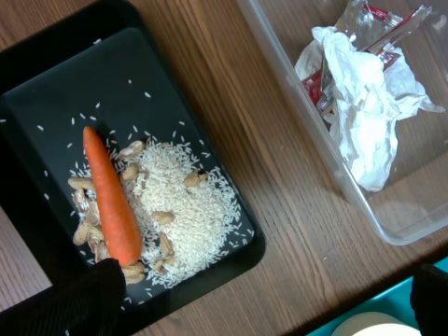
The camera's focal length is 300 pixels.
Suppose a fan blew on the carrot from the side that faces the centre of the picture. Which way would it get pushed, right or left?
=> Left.
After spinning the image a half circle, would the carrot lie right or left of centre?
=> Right.
